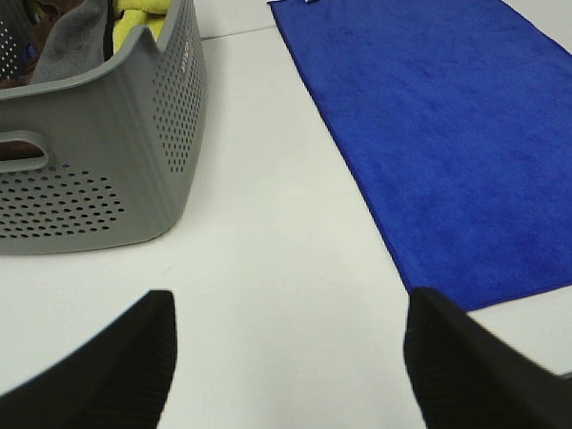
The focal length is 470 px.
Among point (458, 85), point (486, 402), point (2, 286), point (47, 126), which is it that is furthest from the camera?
point (458, 85)

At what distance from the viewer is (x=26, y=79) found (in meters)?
0.56

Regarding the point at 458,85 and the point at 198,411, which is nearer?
the point at 198,411

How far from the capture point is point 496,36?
2.090ft

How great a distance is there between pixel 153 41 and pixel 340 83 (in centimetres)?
29.2

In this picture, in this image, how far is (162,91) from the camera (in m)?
0.40

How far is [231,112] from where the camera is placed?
0.58 metres

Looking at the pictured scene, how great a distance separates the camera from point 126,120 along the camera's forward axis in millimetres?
345

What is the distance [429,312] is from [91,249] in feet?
1.35

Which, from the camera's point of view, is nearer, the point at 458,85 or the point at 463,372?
the point at 463,372

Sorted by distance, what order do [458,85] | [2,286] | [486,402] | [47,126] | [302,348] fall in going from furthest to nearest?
[458,85] → [2,286] → [302,348] → [47,126] → [486,402]

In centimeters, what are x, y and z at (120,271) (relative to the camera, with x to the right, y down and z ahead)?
(-15.4, 5.3, 44.3)

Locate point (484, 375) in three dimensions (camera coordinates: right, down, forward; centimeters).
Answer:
(3.4, 2.7, 8.1)

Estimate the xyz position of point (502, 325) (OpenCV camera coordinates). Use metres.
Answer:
(0.174, 0.089, 0.382)

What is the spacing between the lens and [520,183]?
473 millimetres

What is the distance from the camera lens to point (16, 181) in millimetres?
368

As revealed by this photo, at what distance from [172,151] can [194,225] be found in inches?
3.16

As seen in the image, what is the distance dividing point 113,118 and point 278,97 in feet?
0.95

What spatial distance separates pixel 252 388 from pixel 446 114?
0.37m

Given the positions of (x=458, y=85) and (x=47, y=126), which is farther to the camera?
(x=458, y=85)

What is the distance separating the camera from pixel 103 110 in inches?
12.81

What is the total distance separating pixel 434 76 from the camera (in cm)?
59.1

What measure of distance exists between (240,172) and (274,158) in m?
0.04
